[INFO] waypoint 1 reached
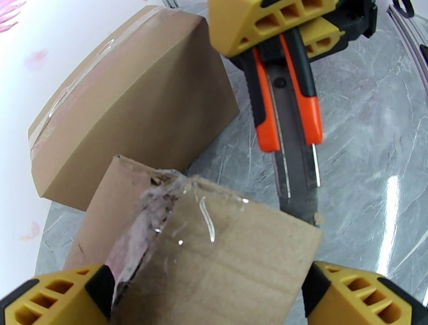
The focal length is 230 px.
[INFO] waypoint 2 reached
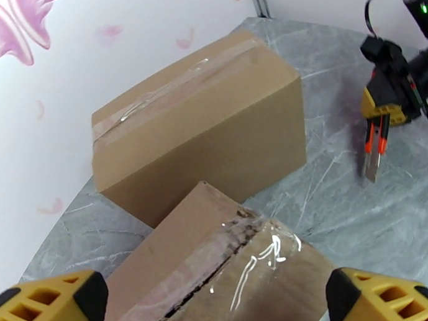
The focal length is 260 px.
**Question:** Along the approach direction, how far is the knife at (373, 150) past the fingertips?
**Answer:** 21.4 centimeters

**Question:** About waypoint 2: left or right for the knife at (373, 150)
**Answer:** right

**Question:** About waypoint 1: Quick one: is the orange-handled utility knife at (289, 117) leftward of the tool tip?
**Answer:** no

